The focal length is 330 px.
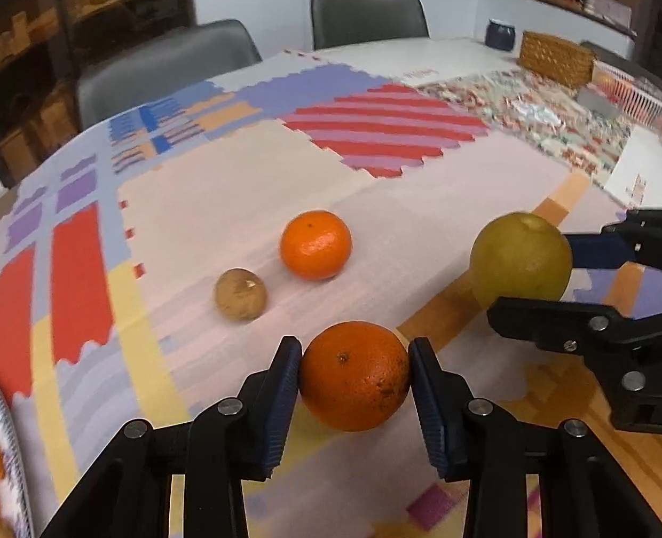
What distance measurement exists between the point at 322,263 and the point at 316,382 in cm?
7.4

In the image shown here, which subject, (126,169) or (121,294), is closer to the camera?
(121,294)

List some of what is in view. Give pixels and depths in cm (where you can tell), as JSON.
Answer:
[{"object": "white wire basket", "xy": [636, 97]}, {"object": "wicker basket", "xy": [556, 57], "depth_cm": 47.5}, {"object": "dark blue jar", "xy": [502, 33], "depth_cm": 62.9}, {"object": "mandarin", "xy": [315, 246], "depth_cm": 16.8}, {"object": "orange", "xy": [355, 376], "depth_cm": 10.5}, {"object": "small brown fruit", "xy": [240, 294], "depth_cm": 16.0}]

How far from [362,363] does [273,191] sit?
177mm

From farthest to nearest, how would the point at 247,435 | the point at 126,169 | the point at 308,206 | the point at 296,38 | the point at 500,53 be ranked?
the point at 296,38, the point at 500,53, the point at 126,169, the point at 308,206, the point at 247,435

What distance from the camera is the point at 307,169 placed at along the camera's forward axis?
0.266 metres

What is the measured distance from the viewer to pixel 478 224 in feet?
0.709

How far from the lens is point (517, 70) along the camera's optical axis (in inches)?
20.86

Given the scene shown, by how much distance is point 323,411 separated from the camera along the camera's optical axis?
0.356 feet

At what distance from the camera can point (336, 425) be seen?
110 mm

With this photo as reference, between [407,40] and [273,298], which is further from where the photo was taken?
[407,40]

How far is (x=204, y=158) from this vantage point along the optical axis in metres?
0.292

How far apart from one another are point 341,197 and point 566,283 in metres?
0.166

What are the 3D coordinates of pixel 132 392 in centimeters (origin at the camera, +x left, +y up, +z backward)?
(10.9, -6.7, -14.7)

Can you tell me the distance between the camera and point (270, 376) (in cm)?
9.7

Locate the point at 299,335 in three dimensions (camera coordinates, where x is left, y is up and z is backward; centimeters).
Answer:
(1.6, -3.4, -16.8)

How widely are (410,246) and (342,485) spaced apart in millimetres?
145

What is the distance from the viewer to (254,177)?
0.263 meters
